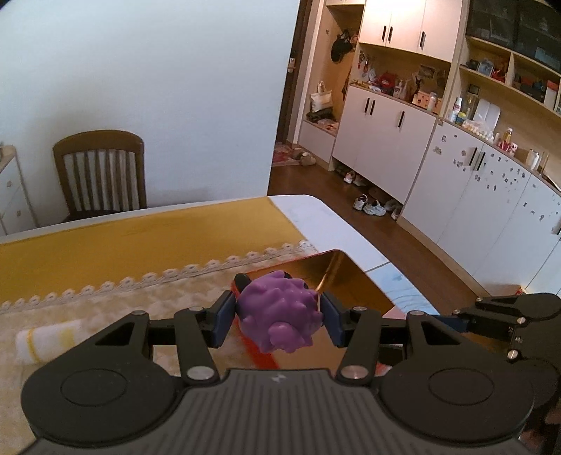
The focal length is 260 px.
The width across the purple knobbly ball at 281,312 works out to 4.5 cm.
